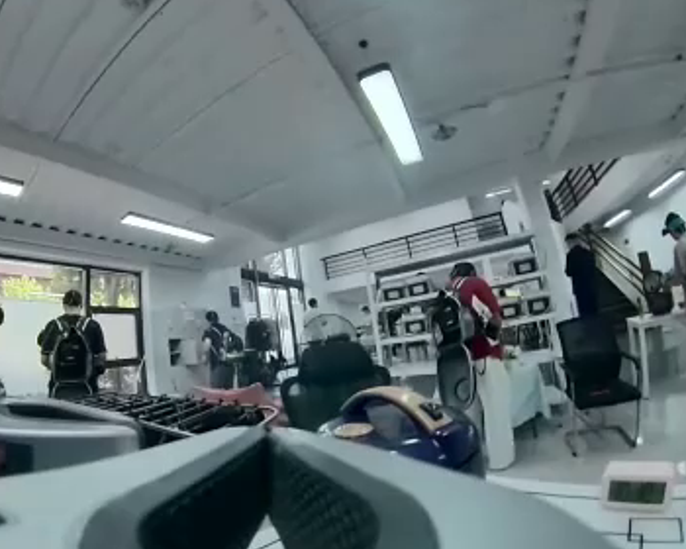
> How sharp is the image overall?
The image is rather soft and grainy, so fine details are hard to make out.
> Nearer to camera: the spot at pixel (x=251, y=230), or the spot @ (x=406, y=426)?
The spot @ (x=406, y=426)
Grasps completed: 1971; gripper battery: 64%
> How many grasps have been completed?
1971 grasps have been completed.
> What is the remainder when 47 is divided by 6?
The remainder is 5.
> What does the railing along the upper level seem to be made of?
It seems to be made of dark metal bars.
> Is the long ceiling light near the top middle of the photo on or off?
Switched on
